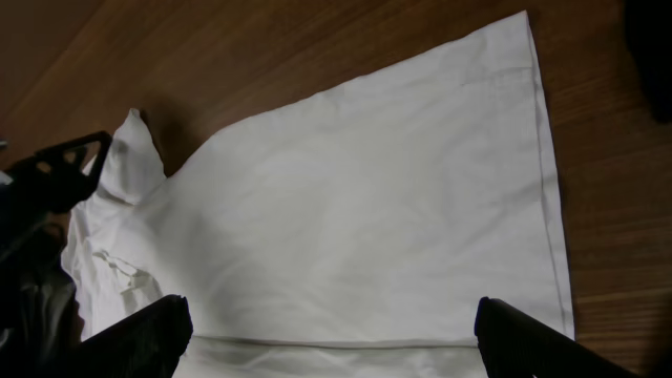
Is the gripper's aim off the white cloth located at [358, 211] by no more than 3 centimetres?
Nope.
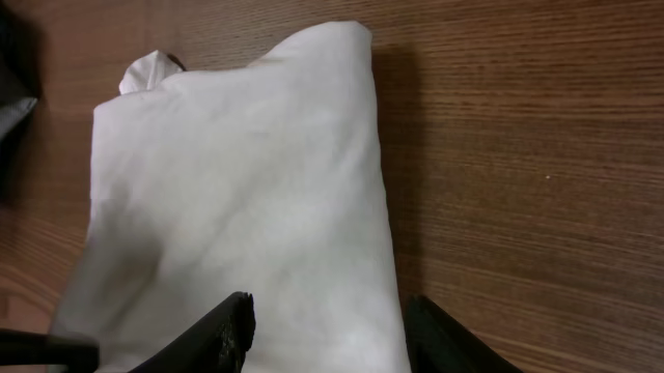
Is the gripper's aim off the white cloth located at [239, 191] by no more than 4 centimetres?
Nope.
